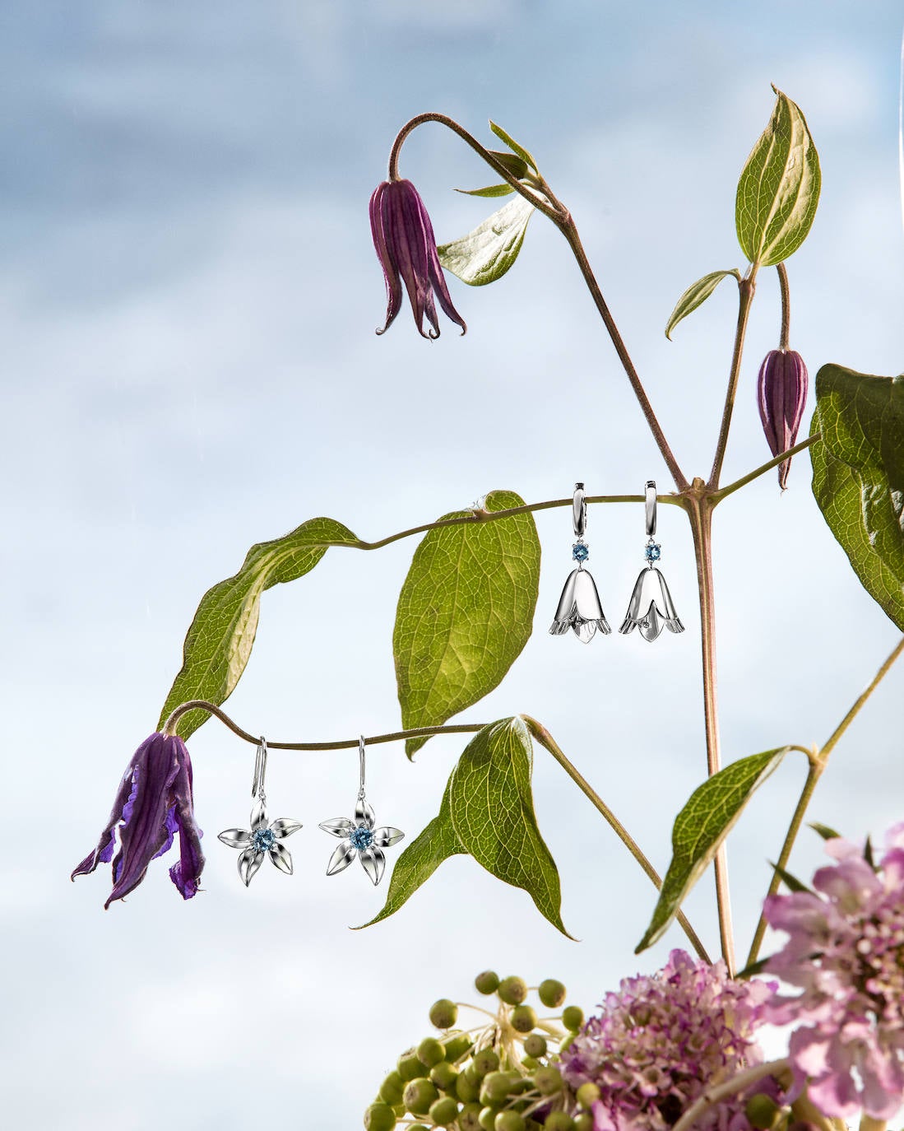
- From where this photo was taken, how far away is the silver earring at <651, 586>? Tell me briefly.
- Close to 39.4cm.
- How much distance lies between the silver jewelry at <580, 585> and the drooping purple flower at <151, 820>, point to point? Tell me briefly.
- About 10.7cm apart.
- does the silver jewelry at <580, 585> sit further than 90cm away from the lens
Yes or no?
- No
